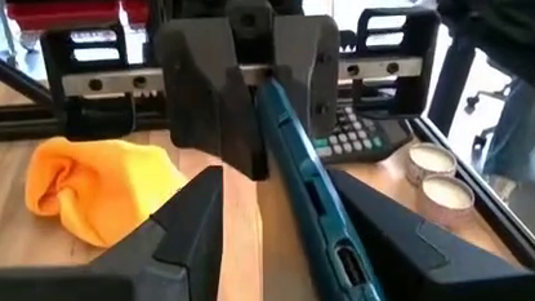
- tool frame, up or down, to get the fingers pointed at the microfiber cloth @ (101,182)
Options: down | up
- down
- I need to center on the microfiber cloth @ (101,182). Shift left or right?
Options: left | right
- left
